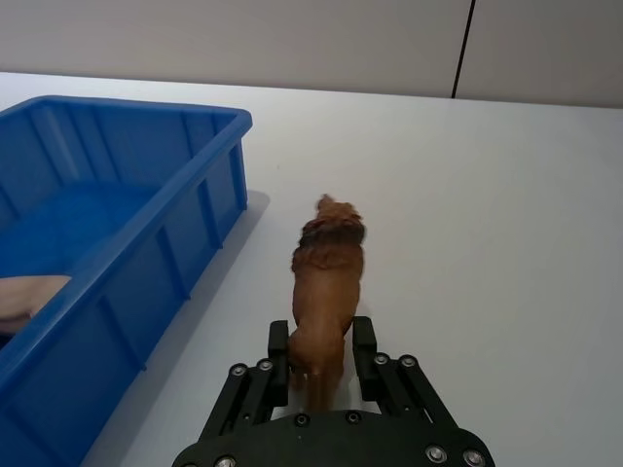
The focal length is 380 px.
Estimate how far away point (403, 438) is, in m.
0.10
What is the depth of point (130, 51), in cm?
52.9
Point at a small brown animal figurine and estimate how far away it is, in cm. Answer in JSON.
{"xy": [327, 260], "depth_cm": 16.8}
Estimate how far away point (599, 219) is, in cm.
28.5
